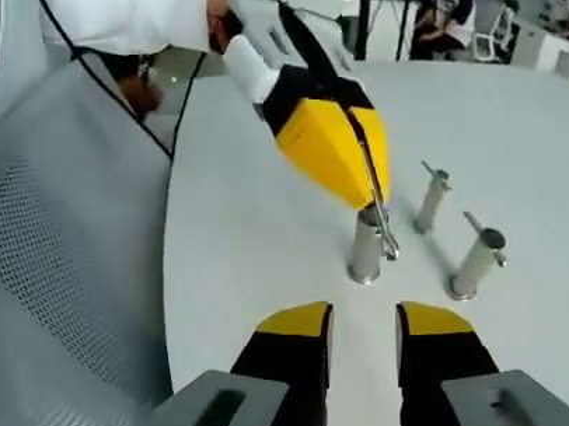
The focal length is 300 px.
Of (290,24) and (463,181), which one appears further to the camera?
(463,181)

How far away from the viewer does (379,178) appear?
0.403ft

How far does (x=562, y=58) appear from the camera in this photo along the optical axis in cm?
191.7

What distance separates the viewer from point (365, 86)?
463 millimetres

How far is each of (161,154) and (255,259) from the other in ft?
0.632

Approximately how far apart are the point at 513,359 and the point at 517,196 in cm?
19.6

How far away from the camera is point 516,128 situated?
14.05 inches

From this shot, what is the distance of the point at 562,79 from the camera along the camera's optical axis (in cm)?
59.3

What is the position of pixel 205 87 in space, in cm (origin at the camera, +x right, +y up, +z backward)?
(-15.2, 21.8, -49.1)

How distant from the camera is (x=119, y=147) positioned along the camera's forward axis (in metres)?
0.274

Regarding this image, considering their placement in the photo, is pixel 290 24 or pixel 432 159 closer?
pixel 290 24

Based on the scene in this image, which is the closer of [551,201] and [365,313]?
[365,313]

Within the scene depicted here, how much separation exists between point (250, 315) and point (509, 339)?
190 mm

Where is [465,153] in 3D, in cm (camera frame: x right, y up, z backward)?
(22.7, 7.2, -31.7)

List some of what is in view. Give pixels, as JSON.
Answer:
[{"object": "cotter pin", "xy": [383, 226]}]

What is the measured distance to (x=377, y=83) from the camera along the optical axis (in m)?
0.475

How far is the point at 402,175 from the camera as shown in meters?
0.295

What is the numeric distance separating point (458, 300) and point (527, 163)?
10.05 inches
